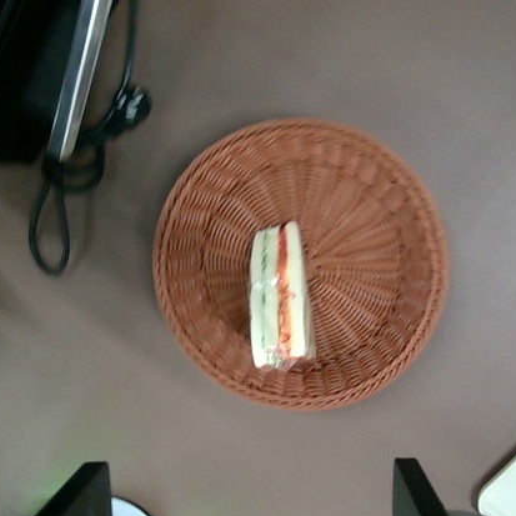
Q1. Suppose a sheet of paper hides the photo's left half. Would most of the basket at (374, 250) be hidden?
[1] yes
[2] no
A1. 2

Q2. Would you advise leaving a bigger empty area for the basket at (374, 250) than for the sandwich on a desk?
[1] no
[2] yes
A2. 2

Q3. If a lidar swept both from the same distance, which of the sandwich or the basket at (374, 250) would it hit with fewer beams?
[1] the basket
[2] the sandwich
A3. 2

